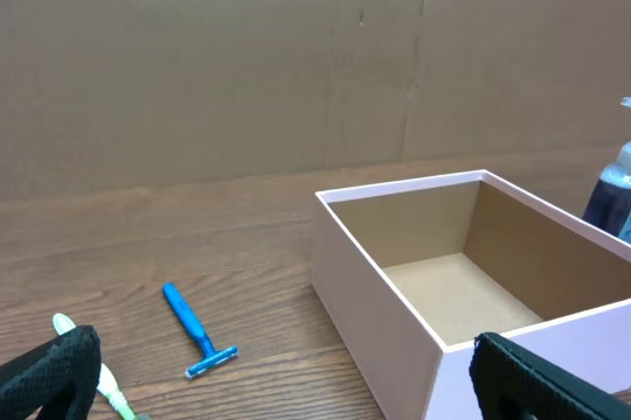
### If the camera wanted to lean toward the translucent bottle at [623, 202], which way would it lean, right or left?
Right.

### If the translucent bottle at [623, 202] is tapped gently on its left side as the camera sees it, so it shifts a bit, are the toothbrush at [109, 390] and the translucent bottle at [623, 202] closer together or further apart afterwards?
Further apart.

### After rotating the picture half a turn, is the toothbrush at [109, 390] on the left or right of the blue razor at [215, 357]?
Right.

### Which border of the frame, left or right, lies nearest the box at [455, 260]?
Right.

